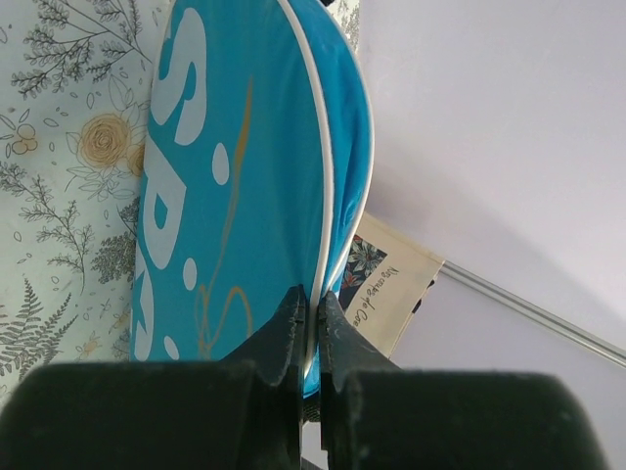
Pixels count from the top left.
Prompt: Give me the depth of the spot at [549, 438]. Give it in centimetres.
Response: 2.9 cm.

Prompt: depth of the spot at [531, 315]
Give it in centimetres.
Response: 94.0 cm.

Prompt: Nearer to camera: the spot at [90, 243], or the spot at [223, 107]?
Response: The spot at [223, 107].

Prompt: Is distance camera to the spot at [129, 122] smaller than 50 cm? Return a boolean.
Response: True

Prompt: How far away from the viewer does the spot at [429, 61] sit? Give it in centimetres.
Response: 52.2 cm.

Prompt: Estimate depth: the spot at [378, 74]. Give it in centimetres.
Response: 59.7 cm.

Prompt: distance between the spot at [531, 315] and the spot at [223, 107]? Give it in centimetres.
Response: 99.0 cm.

